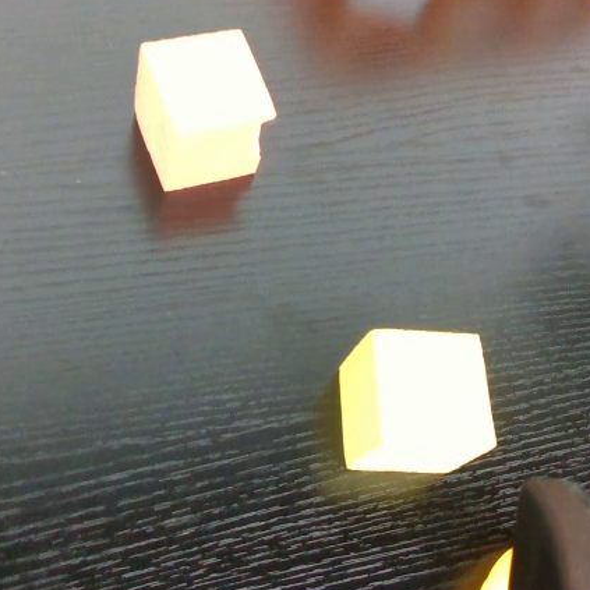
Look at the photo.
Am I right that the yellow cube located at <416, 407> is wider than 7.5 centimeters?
No
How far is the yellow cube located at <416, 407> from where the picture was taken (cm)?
25.5
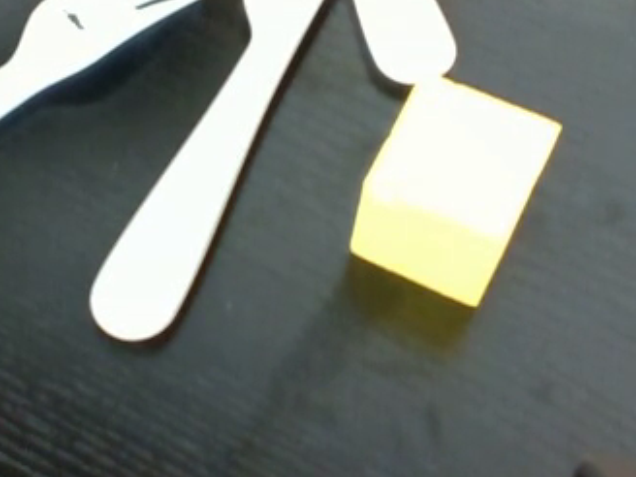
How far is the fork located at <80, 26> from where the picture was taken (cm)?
31.5
